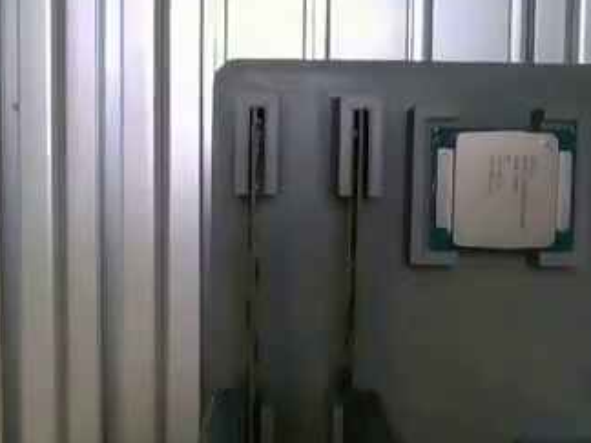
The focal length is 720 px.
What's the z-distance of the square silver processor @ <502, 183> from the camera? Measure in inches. 10.2
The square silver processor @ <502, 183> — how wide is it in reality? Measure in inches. 1.9
